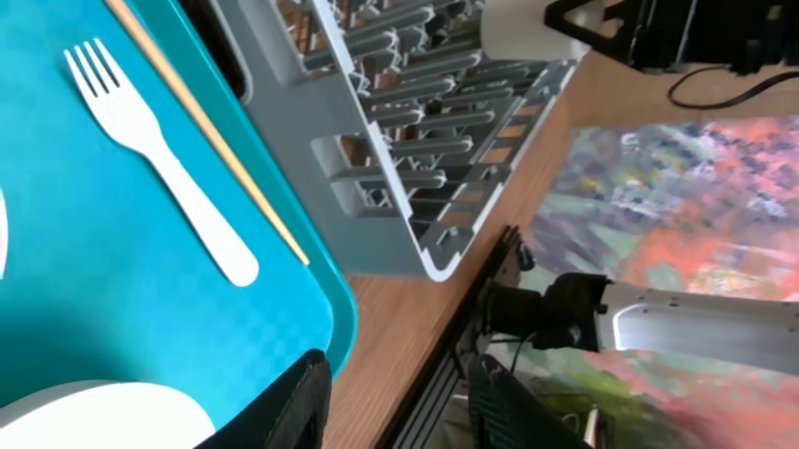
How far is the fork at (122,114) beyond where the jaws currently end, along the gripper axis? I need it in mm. 144 mm
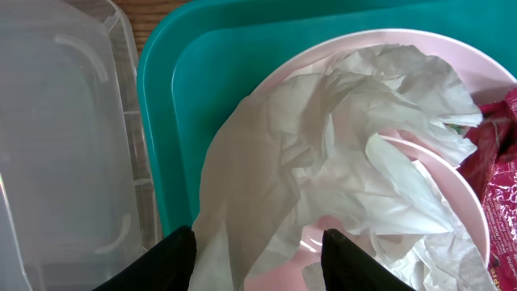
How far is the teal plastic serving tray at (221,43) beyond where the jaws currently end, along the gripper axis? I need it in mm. 100 mm
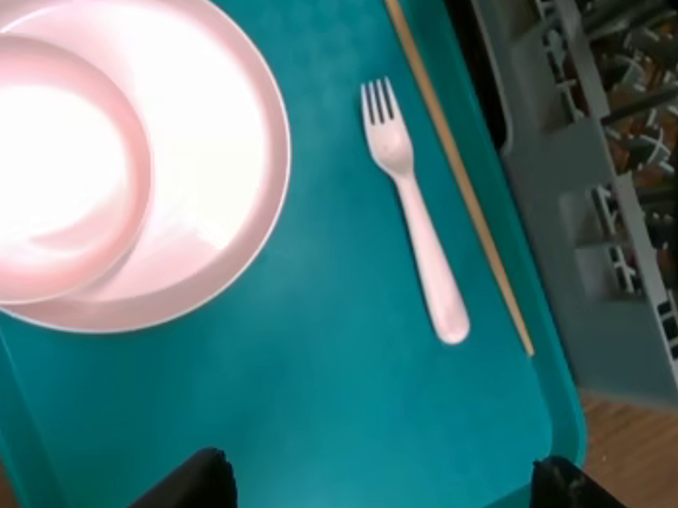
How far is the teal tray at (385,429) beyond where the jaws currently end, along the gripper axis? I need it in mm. 215 mm
